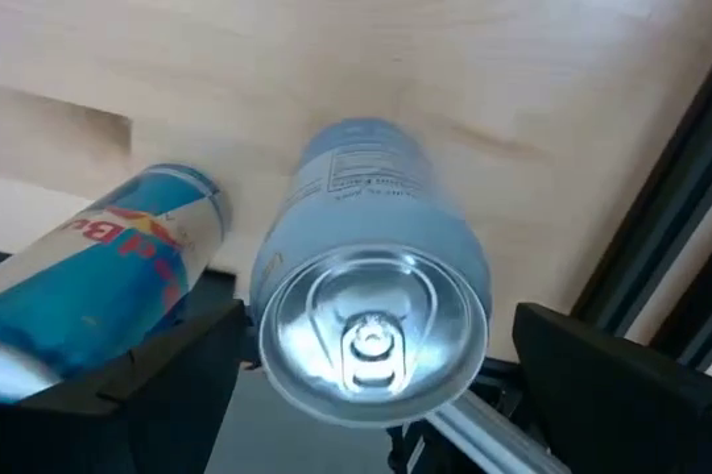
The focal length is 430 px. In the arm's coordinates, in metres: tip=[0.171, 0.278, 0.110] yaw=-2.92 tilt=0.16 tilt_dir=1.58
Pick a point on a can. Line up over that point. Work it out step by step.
Can: pixel (372, 323)
Spot straight below the gripper: (381, 312)
Offset right in the picture ≈ -0.003 m
Offset up in the picture ≈ 0.001 m
Picture right, in the arm's axes = (cos(yaw), sin(yaw)) = (cos(-2.92), sin(-2.92)) = (-0.976, -0.220)
Picture up, in the arm's axes = (-sin(yaw), cos(yaw)) = (0.220, -0.976)
Move = offset right × picture right + offset up × picture up = -0.003 × (-0.976, -0.220) + 0.001 × (0.220, -0.976) = (0.003, 0.000) m
Target = tip + move = (0.171, 0.278) + (0.003, 0.000) = (0.174, 0.278) m
Length of the move = √(0.003² + 0.000²) = 0.003 m
Lined up already (within 0.02 m)? 0.003 < 0.02, so yes
